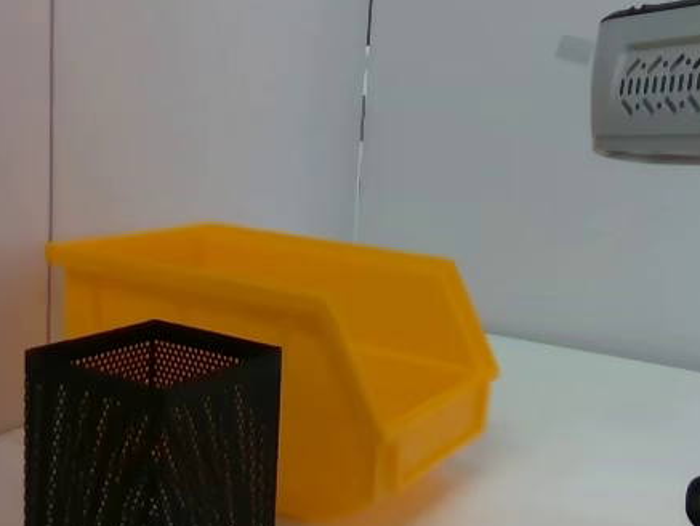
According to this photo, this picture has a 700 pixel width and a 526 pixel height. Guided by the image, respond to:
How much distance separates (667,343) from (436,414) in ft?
1.346

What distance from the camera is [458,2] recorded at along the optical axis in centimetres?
86.9

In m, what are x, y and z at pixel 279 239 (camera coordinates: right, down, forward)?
(-0.044, -0.014, 0.605)

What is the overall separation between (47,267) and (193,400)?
10.95 inches

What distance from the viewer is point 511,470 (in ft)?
1.877

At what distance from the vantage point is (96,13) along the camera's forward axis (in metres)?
0.599

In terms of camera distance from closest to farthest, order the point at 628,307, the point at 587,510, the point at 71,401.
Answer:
1. the point at 71,401
2. the point at 587,510
3. the point at 628,307

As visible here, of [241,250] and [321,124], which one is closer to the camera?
[241,250]

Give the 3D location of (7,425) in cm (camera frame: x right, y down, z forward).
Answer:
(-20.1, 9.6, 58.3)

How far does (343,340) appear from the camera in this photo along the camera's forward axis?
17.46 inches

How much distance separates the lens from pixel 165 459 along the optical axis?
1.124 feet

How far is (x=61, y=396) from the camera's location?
36.1cm

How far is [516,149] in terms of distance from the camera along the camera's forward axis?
2.831 ft

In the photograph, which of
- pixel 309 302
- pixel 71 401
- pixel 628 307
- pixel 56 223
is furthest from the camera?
pixel 628 307

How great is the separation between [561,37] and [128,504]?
615mm

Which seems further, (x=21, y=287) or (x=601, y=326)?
(x=601, y=326)

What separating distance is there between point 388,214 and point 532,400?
283mm

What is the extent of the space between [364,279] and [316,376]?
0.129 m

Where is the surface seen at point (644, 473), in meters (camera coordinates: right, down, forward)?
(0.175, 0.125, 0.580)

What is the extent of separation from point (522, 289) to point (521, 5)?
249mm

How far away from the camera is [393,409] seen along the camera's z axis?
57.0 cm

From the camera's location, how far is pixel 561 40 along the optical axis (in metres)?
0.835

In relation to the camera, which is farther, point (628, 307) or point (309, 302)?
point (628, 307)
